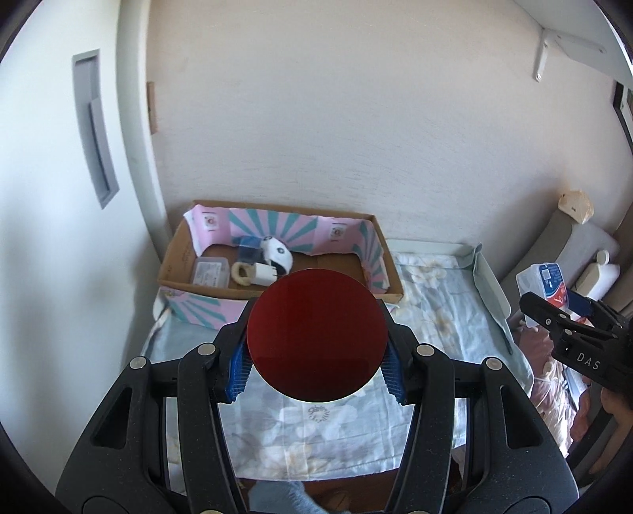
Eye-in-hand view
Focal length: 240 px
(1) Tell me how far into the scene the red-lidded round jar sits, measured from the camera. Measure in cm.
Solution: About 8.4 centimetres.
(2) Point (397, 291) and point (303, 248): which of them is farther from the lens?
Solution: Point (303, 248).
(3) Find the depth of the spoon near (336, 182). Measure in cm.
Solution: I can't find the spoon in this picture.
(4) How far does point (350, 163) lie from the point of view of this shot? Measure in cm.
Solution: About 34.0 centimetres.
